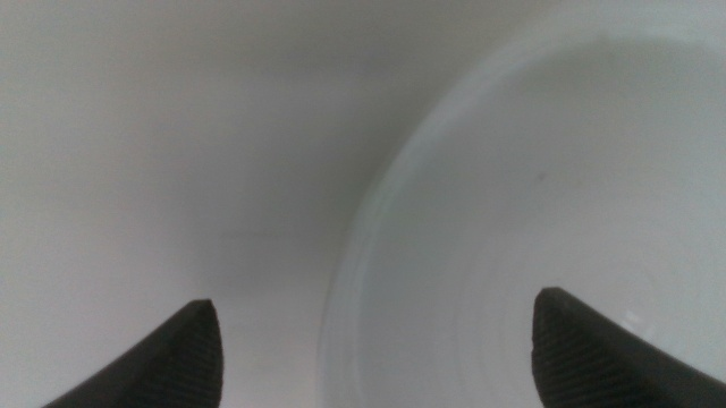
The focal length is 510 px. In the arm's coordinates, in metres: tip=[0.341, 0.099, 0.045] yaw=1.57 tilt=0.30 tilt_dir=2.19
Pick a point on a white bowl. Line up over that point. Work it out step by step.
White bowl: pixel (533, 227)
Where the gripper would land: (355, 300)
Gap right in the picture: about 0.054 m
Gap up in the picture: about 0.017 m
Picture right, in the arm's axes = (cos(yaw), sin(yaw)) = (cos(1.57), sin(1.57)) = (0.001, 1.000)
Picture up, in the arm's axes = (-sin(yaw), cos(yaw)) = (-1.000, 0.001)
Move = gap right * picture right + gap up * picture up = 0.054 * (0.001, 1.000) + 0.017 * (-1.000, 0.001) = (-0.017, 0.054) m
Goal = tip + move = (0.341, 0.099) + (-0.017, 0.054) = (0.324, 0.153) m
Distance to move = sqrt((-0.017)^2 + 0.054^2) = 0.057 m
Already lined up (within 0.02 m)? 0.057 >= 0.02, so no
